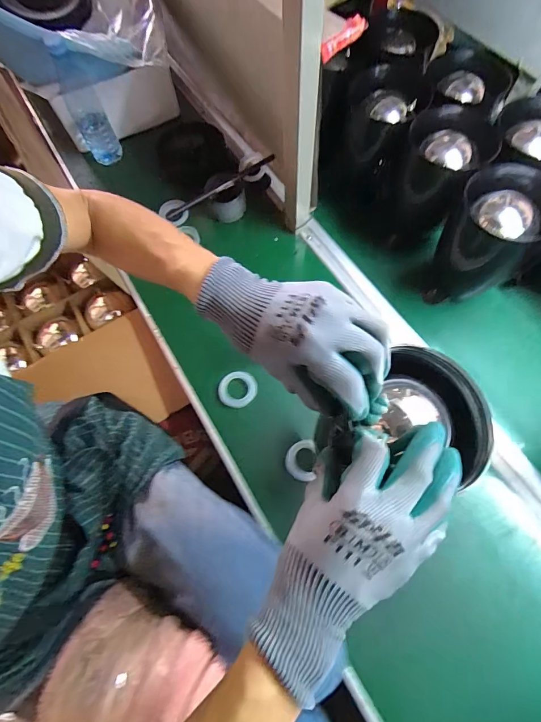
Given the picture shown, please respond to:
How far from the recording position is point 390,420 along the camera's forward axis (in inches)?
12.88

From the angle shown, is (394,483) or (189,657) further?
(189,657)

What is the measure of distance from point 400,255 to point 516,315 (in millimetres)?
222

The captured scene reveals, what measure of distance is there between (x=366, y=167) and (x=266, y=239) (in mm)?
221

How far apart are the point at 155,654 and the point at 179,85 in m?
1.13

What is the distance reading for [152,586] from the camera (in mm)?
465

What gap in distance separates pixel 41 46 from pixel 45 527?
0.74 meters

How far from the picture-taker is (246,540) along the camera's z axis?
0.44m

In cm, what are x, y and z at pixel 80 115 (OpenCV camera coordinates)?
(-38.3, -49.5, 72.1)

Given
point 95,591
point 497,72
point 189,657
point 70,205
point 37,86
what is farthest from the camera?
point 37,86

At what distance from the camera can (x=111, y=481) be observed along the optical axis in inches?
17.58

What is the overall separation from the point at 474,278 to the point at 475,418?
36.2cm

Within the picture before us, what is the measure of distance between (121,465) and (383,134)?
649 mm

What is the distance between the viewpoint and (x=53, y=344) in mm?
720

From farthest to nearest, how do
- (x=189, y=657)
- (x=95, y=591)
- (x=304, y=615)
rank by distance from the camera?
1. (x=95, y=591)
2. (x=189, y=657)
3. (x=304, y=615)

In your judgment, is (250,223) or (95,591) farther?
(250,223)

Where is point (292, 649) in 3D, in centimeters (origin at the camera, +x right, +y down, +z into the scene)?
(1.4, 18.0, 22.3)

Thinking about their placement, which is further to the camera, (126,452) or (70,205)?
(126,452)

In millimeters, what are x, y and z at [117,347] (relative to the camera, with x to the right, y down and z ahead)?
(-302, -27, 705)

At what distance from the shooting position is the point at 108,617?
1.376ft

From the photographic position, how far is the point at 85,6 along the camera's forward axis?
2.230ft

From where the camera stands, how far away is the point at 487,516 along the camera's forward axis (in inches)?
19.90

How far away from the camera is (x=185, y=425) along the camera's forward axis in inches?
25.05
